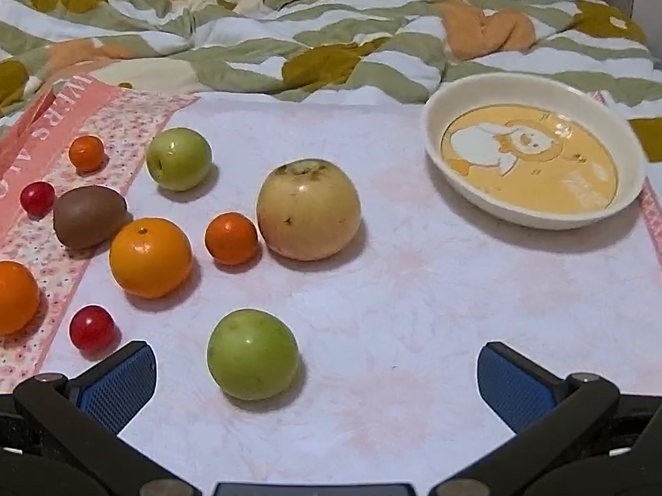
1. Is the green fruit at (251, 346) more than 1.2in wide, edge to edge? Return a boolean.
True
